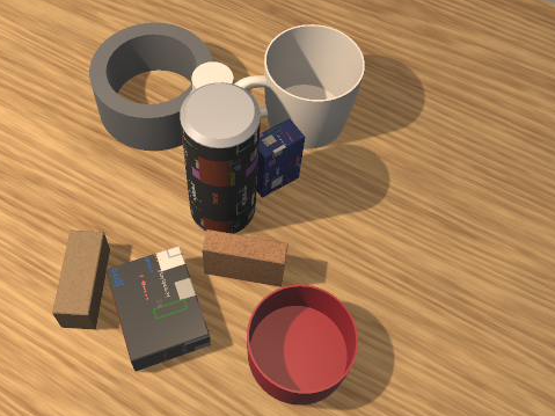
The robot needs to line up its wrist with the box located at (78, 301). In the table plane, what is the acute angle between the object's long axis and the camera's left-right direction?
Approximately 88°

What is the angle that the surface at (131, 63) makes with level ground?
Approximately 90°

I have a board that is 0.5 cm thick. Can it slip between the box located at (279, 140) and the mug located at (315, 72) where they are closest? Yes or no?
Yes

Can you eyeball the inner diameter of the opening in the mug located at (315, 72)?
Approximately 7.7 cm

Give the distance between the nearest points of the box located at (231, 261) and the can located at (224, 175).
Approximately 1.6 cm

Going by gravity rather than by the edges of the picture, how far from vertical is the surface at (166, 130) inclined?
Approximately 0°

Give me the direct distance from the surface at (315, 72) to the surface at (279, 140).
Approximately 11.7 cm

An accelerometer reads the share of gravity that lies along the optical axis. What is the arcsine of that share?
Approximately 61°

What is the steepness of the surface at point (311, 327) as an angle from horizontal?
Approximately 0°

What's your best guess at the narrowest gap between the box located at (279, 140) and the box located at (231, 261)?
Approximately 5.7 cm

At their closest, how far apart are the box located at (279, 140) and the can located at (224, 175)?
Approximately 0.6 cm

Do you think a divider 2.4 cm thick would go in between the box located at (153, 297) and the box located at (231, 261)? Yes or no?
No

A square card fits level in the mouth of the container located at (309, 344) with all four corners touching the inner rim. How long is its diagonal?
Approximately 7.3 cm

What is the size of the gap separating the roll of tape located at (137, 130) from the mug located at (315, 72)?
Approximately 1.7 cm

